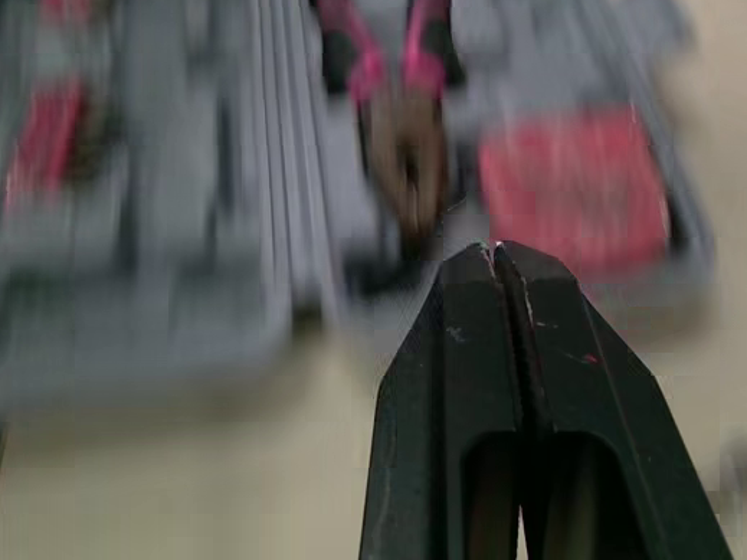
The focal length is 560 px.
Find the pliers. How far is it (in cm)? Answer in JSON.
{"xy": [400, 113], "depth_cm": 19.2}
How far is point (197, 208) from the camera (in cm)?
17.4
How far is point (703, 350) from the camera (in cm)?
16.8
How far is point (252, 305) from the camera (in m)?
0.157
